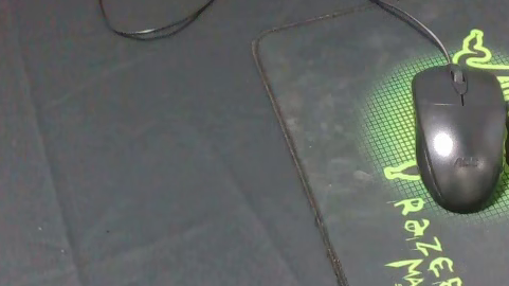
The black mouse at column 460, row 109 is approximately 5.3 centimeters in width.
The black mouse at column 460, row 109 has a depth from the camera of 40.2 centimeters.
